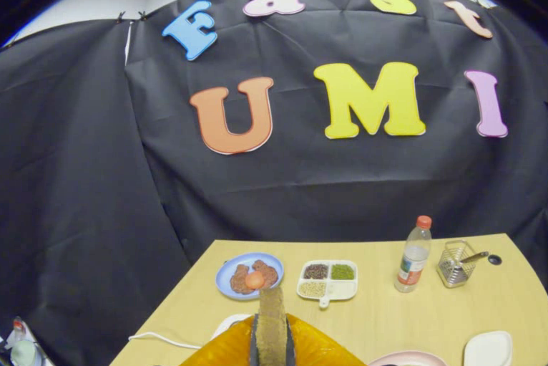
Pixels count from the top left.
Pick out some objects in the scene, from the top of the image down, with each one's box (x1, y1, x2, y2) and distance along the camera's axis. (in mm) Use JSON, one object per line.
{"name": "yellow letter", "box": [314, 62, 426, 139], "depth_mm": 603}
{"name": "orange letter", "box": [190, 77, 273, 155], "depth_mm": 761}
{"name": "plastic bottle", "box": [394, 216, 432, 293], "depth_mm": 436}
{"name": "metal wire basket", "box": [437, 240, 476, 288], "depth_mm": 450}
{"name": "blue plate", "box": [215, 253, 283, 300], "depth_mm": 674}
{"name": "white divided tray", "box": [296, 260, 358, 309], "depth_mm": 549}
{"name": "brown food piece", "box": [230, 264, 255, 294], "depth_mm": 620}

